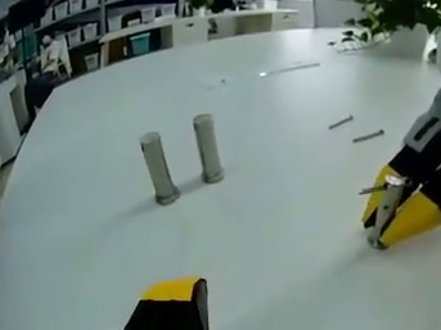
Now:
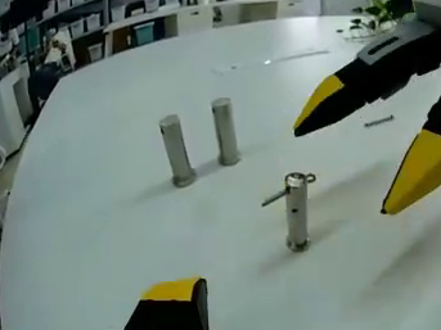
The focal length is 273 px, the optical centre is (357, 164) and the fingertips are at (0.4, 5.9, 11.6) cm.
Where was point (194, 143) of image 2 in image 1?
[176, 160]
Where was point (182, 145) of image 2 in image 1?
[164, 162]
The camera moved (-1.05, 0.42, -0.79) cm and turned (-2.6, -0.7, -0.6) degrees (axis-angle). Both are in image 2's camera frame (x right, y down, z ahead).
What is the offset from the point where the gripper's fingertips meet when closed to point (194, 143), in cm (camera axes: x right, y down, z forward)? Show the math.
In image 1: (176, 160)
Lens distortion: too large to triangulate
Estimated depth ≈ 27.3 cm
Right of the camera ≈ -18.8 cm
Down from the camera ≈ -2.4 cm
From the fingertips = (right, down, depth) - fingertips = (-18.8, -2.4, 27.3) - (0.4, 5.9, 11.6) = (-19.2, -8.3, 15.7) cm
Between the fingers? no
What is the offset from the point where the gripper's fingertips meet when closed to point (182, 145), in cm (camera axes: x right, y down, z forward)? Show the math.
In image 1: (164, 162)
Lens distortion: too large to triangulate
Estimated depth ≈ 20.5 cm
Right of the camera ≈ -15.5 cm
Down from the camera ≈ -1.7 cm
From the fingertips = (right, down, depth) - fingertips = (-15.5, -1.7, 20.5) - (0.4, 5.9, 11.6) = (-15.9, -7.6, 8.9) cm
Between the fingers? no
